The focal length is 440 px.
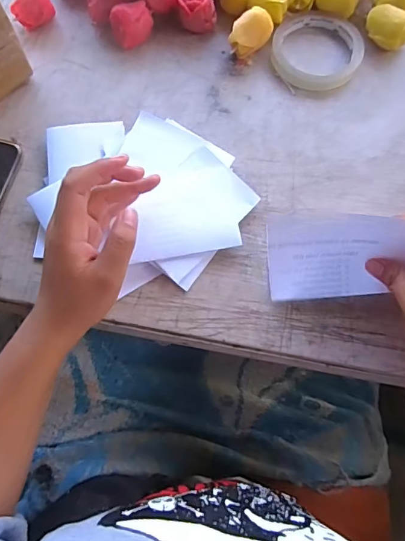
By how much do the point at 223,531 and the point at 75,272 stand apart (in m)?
0.202

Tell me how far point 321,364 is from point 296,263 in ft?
0.296

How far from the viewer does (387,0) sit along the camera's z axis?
43.5 cm

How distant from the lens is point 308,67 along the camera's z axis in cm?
44.0

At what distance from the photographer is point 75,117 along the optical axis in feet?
1.395

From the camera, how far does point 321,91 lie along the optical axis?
0.437 m

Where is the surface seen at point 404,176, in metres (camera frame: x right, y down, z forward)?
(0.187, -0.089, 0.409)

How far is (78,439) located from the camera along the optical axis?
0.431m

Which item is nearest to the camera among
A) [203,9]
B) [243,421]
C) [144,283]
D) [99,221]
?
[99,221]

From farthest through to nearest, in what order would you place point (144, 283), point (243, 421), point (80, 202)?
1. point (243, 421)
2. point (144, 283)
3. point (80, 202)

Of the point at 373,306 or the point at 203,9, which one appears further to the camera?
the point at 203,9

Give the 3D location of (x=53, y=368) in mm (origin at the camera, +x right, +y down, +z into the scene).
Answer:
(-113, 74, 336)

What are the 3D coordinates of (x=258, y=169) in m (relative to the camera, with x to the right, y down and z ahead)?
(0.052, -0.096, 0.410)

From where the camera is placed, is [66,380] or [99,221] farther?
[66,380]

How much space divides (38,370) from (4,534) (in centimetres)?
12.6

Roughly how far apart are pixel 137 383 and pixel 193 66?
0.337m

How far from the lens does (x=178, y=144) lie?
39.4 cm

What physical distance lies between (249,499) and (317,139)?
317mm

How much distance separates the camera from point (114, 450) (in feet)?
1.458

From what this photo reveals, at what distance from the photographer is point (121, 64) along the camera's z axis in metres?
0.445

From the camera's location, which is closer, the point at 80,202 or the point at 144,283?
the point at 80,202

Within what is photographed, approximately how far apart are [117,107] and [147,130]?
0.060 meters

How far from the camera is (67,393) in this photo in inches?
17.06
